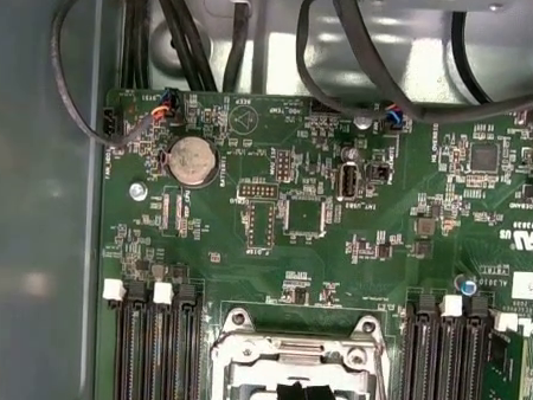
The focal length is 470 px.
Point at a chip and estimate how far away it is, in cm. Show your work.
Position in the image: (485, 153)
Edges: (484, 142), (484, 172)
Size in pixels = 172 - 142 = 30 px
True size ≈ 1.2 cm
Depth = focal length × true size / size in pixels = 470 × 1.2 / 30 = 18.8 cm
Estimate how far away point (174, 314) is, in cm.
19.8
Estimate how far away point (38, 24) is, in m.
0.153
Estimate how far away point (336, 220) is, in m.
0.200
